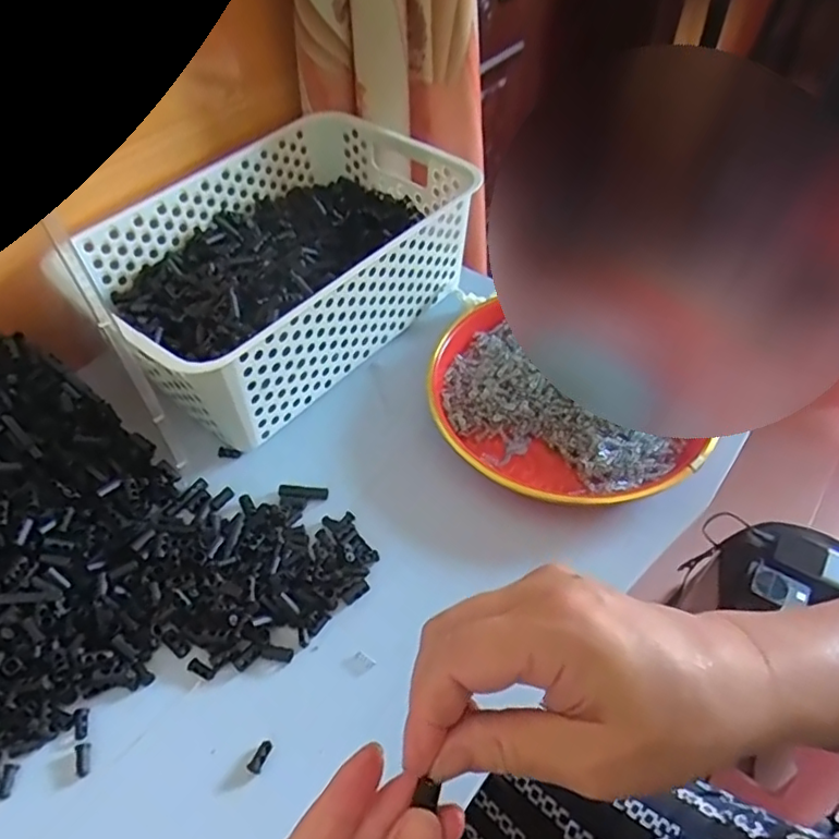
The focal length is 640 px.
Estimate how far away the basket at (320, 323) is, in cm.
54.3
